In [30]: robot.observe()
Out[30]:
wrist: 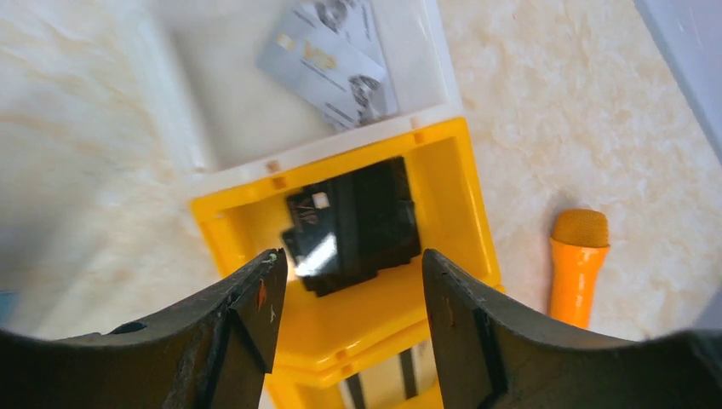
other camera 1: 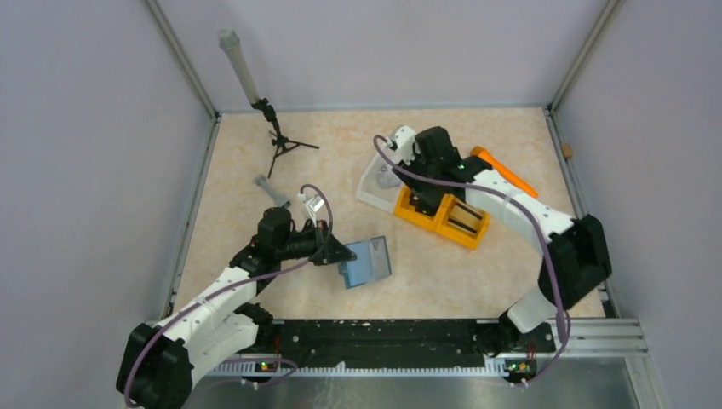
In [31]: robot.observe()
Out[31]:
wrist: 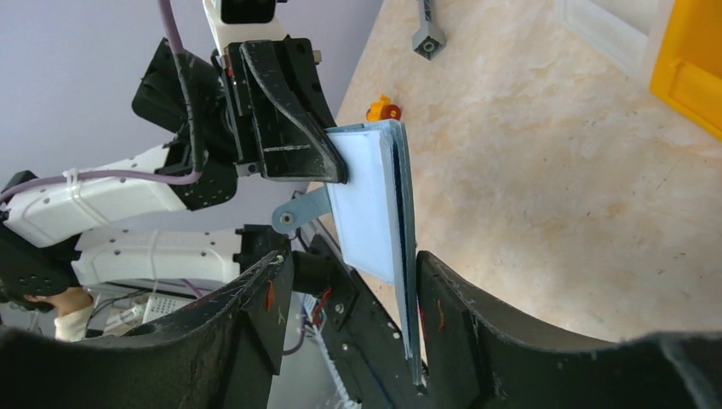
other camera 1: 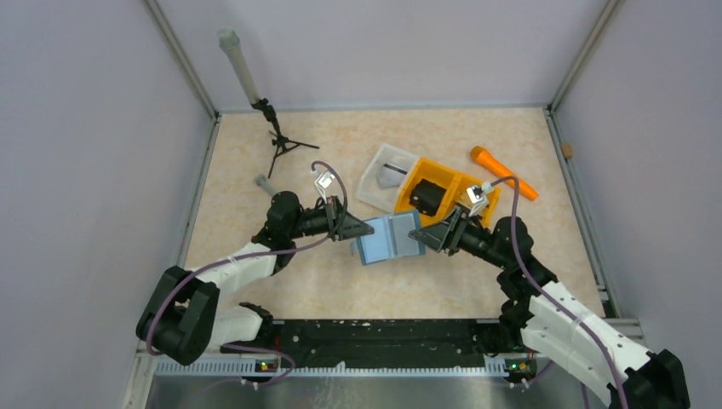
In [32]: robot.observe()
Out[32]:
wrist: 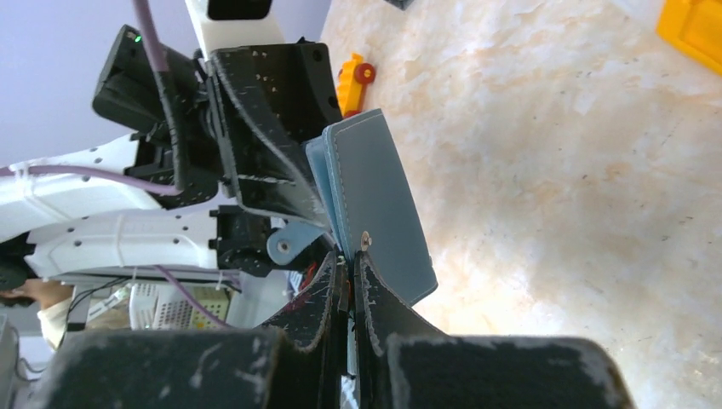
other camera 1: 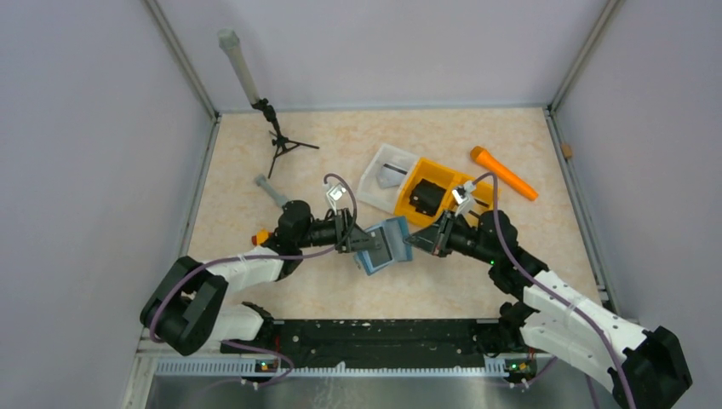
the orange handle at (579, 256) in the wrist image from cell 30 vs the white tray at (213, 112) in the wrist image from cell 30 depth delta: 3 in
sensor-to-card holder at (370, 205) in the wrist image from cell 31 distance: 9 in
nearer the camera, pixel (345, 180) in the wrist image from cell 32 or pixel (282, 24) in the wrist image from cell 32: pixel (345, 180) in the wrist image from cell 32
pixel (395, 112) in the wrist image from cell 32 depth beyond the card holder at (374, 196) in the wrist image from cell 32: 12 in
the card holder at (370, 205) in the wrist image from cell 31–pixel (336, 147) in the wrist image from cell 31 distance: 2 in
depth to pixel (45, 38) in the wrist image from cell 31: 23 in
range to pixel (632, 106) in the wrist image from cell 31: 10 in
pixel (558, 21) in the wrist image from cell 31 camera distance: 13 in
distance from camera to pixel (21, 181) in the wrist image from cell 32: 13 in
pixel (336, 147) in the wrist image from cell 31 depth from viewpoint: 9 in
